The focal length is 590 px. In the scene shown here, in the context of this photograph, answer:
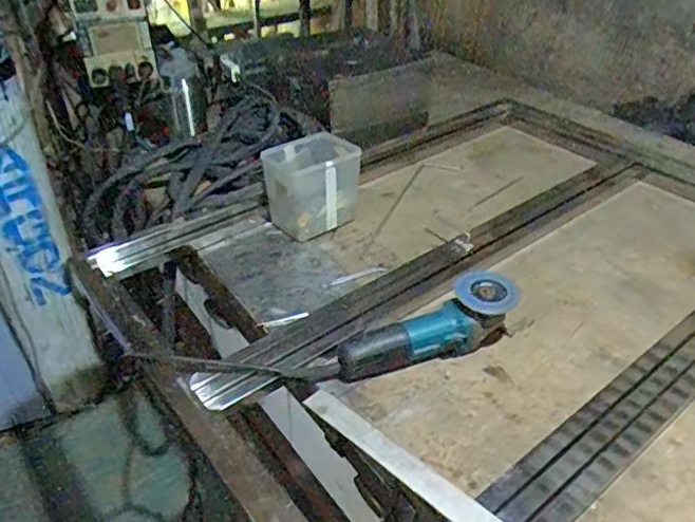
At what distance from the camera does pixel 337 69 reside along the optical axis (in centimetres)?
136.4

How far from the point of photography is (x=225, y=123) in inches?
51.47

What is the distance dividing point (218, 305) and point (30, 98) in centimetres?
68.0

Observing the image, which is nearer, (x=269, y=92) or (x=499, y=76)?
(x=269, y=92)

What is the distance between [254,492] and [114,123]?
3.128 ft

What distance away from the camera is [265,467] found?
1351 millimetres

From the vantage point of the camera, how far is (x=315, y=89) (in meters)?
1.35

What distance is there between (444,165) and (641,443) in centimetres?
77.8

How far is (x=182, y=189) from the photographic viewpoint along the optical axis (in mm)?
1239

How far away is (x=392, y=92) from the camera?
1.46 meters

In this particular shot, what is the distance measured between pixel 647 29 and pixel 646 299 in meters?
1.39

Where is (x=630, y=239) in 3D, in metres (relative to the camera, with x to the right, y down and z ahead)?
(0.556, -0.043, 1.166)

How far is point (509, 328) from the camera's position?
0.95 metres

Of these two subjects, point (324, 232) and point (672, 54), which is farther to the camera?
point (672, 54)

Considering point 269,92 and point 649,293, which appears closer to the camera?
point 649,293

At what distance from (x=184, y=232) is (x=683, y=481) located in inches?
35.27

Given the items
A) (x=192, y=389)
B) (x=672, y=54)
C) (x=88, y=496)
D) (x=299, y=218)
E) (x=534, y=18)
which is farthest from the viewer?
(x=534, y=18)

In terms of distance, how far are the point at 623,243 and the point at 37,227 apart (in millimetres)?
1289

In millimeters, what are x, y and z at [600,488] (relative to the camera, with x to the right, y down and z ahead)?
(309, 278, 724)

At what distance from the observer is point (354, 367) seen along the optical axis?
0.86 metres

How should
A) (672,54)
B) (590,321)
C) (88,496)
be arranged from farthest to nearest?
1. (672,54)
2. (88,496)
3. (590,321)

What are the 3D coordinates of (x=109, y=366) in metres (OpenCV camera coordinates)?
(-0.680, 0.300, 1.693)

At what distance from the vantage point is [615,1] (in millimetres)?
2058
